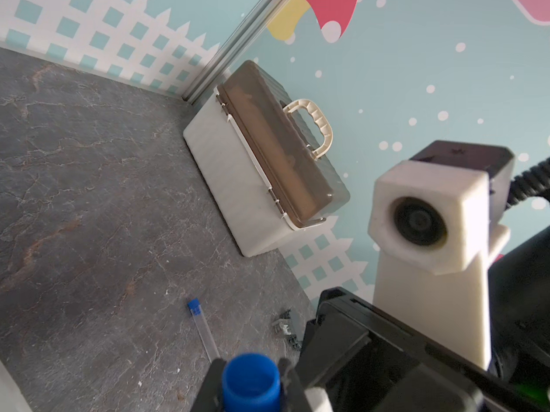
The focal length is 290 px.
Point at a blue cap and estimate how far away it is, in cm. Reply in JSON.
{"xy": [251, 372], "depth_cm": 7.7}
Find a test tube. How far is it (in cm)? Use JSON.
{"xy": [201, 323], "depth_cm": 41.0}
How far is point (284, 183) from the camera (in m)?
0.540
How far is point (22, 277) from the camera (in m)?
0.283
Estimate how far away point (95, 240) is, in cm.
36.3
